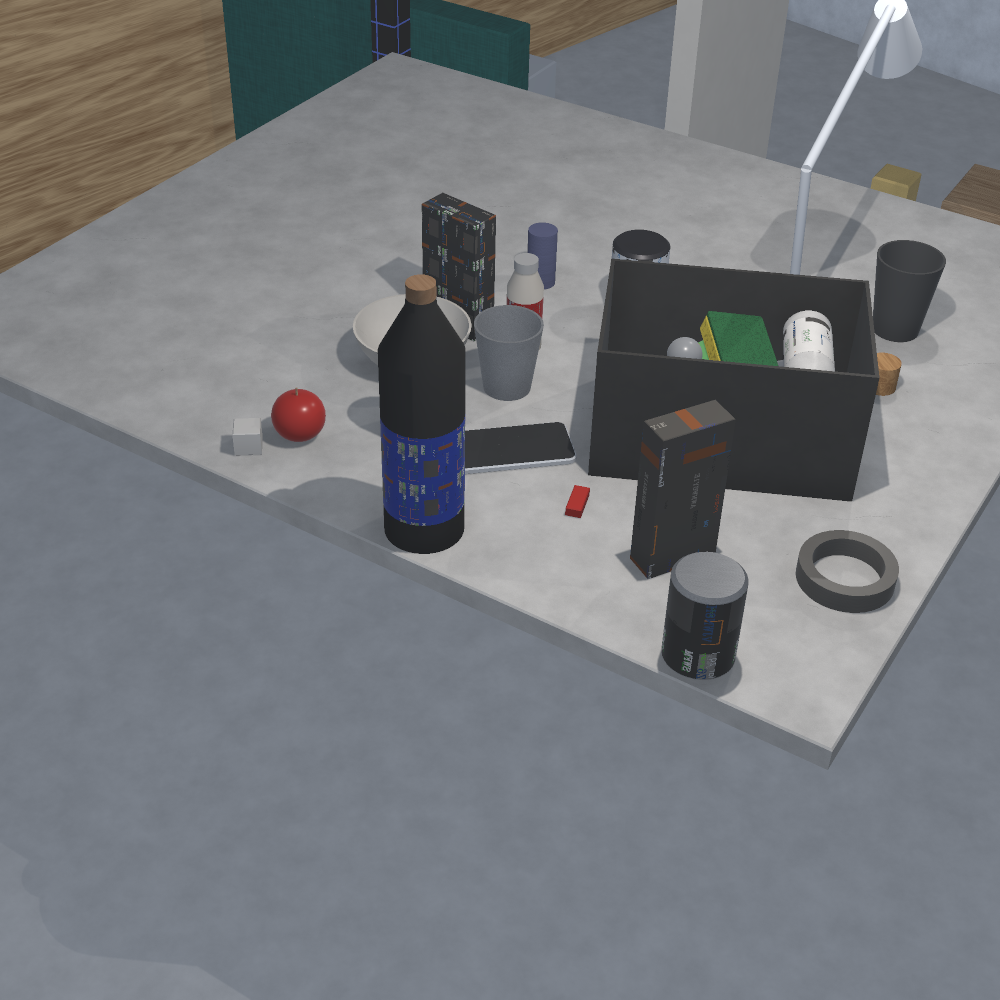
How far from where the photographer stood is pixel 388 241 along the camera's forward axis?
2.12m

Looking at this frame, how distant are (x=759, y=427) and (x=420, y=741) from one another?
106.2cm

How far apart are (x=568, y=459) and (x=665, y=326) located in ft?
0.71

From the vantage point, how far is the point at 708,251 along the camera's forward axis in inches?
83.28

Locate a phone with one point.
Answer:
(518, 447)

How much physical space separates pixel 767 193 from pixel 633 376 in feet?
2.49

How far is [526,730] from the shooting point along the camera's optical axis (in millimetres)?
2513

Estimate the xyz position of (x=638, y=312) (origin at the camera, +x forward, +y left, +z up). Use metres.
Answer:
(1.796, -0.167, 0.226)

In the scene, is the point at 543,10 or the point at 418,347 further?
the point at 543,10

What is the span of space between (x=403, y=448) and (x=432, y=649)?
1.18 meters

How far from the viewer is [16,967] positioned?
214.3cm

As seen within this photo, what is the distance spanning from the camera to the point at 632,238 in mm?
1918

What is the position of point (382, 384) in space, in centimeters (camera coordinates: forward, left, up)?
(149.1, 11.7, 11.5)

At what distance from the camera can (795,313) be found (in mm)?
1768

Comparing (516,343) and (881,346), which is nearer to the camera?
(516,343)

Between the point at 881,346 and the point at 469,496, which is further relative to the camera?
the point at 881,346

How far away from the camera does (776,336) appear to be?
5.879 feet

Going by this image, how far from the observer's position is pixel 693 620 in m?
1.42
